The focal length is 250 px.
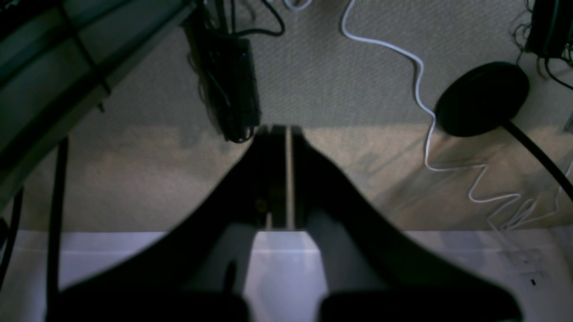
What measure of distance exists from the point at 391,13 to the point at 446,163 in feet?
1.704

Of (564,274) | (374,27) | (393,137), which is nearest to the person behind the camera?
(374,27)

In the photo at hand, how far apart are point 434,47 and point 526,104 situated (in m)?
0.345

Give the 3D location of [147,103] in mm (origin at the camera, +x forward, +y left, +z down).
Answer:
(594, 339, -141)

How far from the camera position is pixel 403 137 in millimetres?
697

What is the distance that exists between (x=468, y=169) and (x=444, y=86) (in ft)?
1.204

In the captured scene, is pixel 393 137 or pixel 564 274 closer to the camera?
pixel 393 137

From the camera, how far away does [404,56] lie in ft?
1.776

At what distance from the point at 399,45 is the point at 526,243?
1173 mm

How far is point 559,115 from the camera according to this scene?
66.8 cm

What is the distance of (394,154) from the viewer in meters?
0.737

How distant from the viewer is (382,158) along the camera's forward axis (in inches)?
29.34

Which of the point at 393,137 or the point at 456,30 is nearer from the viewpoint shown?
the point at 456,30

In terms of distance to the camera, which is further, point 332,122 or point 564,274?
point 564,274

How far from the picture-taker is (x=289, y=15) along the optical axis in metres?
0.474

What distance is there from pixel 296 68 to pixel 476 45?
0.398m

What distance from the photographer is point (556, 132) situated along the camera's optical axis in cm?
70.8

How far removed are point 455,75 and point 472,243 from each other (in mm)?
865

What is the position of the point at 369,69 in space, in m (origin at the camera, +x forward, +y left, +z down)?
(0.557, -0.187, -0.209)

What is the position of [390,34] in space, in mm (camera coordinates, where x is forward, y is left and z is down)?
(509, -214, -264)

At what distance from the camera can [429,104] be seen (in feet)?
2.057

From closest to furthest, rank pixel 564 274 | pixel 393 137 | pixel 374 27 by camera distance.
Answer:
1. pixel 374 27
2. pixel 393 137
3. pixel 564 274

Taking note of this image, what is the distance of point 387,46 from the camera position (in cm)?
52.5
